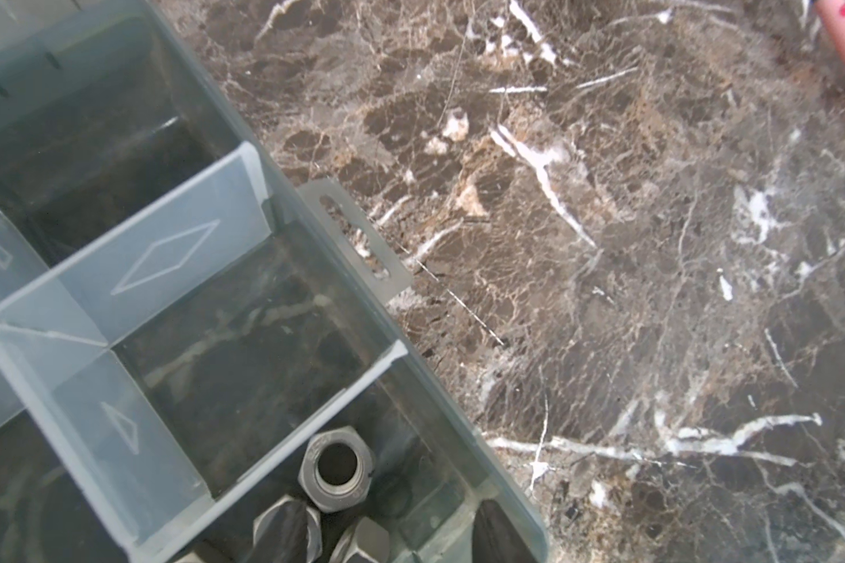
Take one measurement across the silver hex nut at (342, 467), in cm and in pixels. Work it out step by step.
True size ≈ 2.5 cm
Edges: (300, 481), (374, 457)
Size in pixels = √((374 - 300)² + (481 - 457)²) = 78 px
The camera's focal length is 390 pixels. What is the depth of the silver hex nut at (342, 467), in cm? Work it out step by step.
Distance = focal length × true size / size in pixels = 390 × 2.5 / 78 = 12.5 cm
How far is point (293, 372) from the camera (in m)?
0.149
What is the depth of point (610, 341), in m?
0.171
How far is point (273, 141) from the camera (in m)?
0.168
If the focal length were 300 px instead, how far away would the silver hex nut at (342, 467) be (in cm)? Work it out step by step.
Distance = focal length × true size / size in pixels = 300 × 2.5 / 78 = 9.6 cm
